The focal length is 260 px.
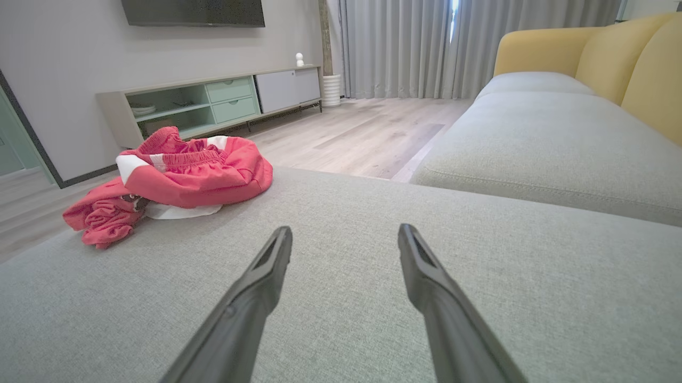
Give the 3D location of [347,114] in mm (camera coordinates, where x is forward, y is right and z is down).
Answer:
(2836, 63, -1062)

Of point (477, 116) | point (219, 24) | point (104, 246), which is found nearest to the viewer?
point (104, 246)

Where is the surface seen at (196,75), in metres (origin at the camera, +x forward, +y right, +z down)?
(2.152, -1.208, -1.146)

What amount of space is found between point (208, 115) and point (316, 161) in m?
1.04

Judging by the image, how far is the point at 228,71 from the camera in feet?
7.80

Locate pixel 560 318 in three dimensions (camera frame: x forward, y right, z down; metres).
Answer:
(0.182, 0.156, 0.076)

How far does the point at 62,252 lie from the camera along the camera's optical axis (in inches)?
13.25

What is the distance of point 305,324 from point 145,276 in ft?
0.63

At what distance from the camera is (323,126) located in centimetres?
246.7

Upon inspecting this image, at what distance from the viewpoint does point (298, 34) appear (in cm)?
296.6

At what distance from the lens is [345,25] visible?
3527mm

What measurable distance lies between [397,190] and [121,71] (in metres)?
2.26

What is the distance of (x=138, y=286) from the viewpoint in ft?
0.85

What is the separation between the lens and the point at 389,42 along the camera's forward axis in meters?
3.37

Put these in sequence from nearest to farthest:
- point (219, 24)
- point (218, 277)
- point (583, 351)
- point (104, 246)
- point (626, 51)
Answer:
1. point (583, 351)
2. point (218, 277)
3. point (104, 246)
4. point (626, 51)
5. point (219, 24)

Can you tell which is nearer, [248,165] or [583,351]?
[583,351]

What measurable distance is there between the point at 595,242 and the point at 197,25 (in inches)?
105.16

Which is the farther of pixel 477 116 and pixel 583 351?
pixel 477 116

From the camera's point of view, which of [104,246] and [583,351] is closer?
[583,351]

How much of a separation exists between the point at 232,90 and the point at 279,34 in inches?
46.39

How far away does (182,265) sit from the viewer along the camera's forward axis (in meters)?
0.28

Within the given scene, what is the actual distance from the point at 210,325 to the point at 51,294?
35.6 centimetres

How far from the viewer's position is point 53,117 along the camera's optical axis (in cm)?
148.9
